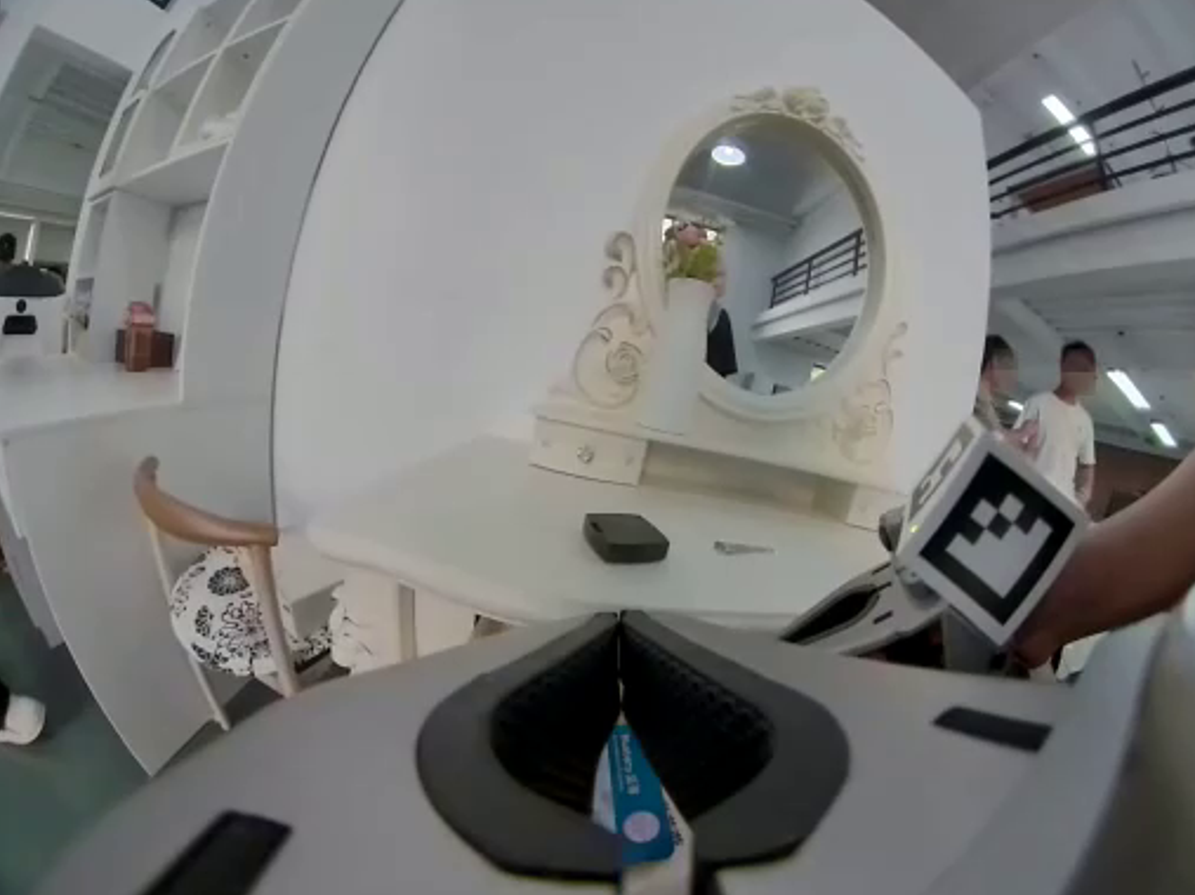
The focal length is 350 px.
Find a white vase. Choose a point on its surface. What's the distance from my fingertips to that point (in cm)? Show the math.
Where the fingertips would meet: at (644, 613), depth ~ 11.0 cm
White vase: at (672, 380), depth ~ 53.3 cm
Forward = object depth - fingertip depth = 53.3 - 11.0 = 42.3 cm
Right of the fingertips ~ 7.3 cm
Down from the fingertips ~ -16.0 cm
Straight-line distance = sqrt(forward**2 + right**2 + down**2) = sqrt(42.3**2 + 7.3**2 + (-16.0)**2) = 45.8 cm
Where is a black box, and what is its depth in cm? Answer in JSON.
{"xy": [618, 538], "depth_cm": 30.5}
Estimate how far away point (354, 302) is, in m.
0.61
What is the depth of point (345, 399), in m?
0.65
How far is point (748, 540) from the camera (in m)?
0.41
